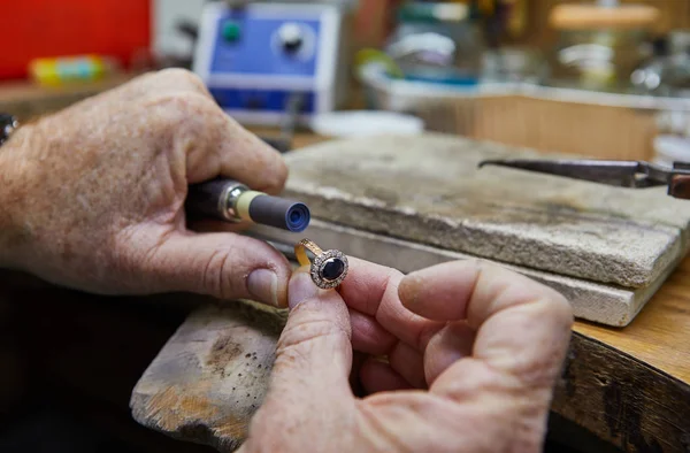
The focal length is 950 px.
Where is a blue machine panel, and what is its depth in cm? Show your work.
Position in the image: (259, 47)
Edges: (215, 41), (317, 54)
Apparent size = √((317 - 215)² + (54 - 41)²) = 103 px
Real size ≈ 9.4 cm
Depth = focal length × real size / apparent size = 950 × 9.4 / 103 = 86.7 cm
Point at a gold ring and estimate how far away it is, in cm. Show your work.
Position in the image: (322, 263)
Edges: (297, 244), (343, 279)
Apparent size = √((343 - 297)² + (279 - 244)²) = 58 px
Real size ≈ 2.5 cm
Depth = focal length × real size / apparent size = 950 × 2.5 / 58 = 40.9 cm
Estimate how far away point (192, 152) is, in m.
0.48
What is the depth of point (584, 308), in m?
0.45
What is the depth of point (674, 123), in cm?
83.1
